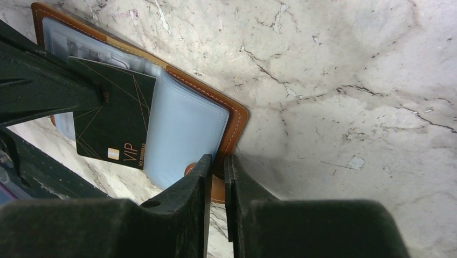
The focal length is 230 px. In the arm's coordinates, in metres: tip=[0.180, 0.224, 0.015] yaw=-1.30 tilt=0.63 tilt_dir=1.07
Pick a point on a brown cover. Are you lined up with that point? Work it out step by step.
Brown cover: pixel (43, 11)
Going straight down, the gripper lands at: (223, 155)
Offset right in the image: about -0.131 m
Offset up in the image: about 0.086 m
Image right, in the arm's axes = (cos(yaw), sin(yaw)) = (cos(-1.30), sin(-1.30)) = (0.267, -0.964)
Image up, in the arm's axes = (-sin(yaw), cos(yaw)) = (0.964, 0.267)
Move = offset right * image right + offset up * image up = -0.131 * (0.267, -0.964) + 0.086 * (0.964, 0.267) = (0.048, 0.149) m
New position = tip + move = (0.180, 0.224) + (0.048, 0.149) = (0.228, 0.373) m
Length of the move = sqrt(0.048^2 + 0.149^2) = 0.157 m
Lined up (within 0.02 m)? 0.157 >= 0.02, so no
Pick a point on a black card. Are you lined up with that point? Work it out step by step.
Black card: pixel (110, 126)
Going straight down, the gripper lands at: (223, 155)
Offset right in the image: about -0.084 m
Offset up in the image: about 0.011 m
Image right, in the arm's axes = (cos(yaw), sin(yaw)) = (cos(-1.30), sin(-1.30)) = (0.267, -0.964)
Image up, in the arm's axes = (-sin(yaw), cos(yaw)) = (0.964, 0.267)
Move = offset right * image right + offset up * image up = -0.084 * (0.267, -0.964) + 0.011 * (0.964, 0.267) = (-0.012, 0.084) m
New position = tip + move = (0.180, 0.224) + (-0.012, 0.084) = (0.168, 0.308) m
Length of the move = sqrt((-0.012)^2 + 0.084^2) = 0.085 m
Lined up (within 0.02 m)? 0.085 >= 0.02, so no
